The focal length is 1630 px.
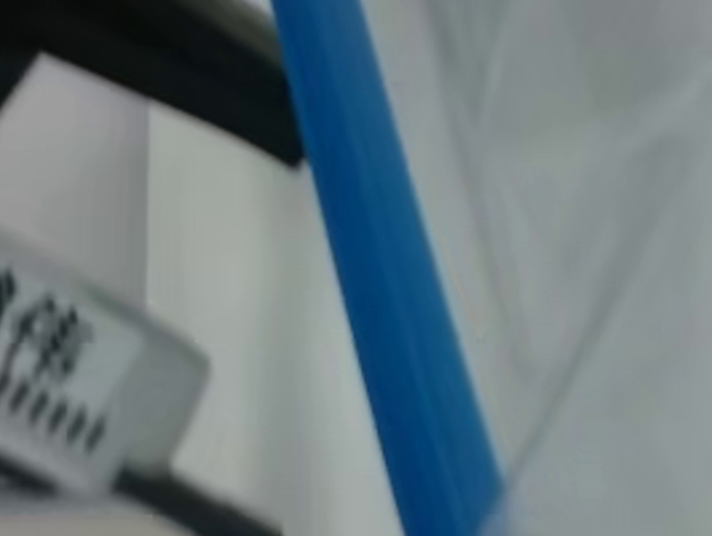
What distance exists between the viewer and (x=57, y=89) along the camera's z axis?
2.746 ft

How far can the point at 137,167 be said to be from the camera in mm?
860

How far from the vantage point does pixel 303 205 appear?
0.569 m

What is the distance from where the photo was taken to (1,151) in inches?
33.16

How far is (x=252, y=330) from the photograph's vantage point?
639 millimetres
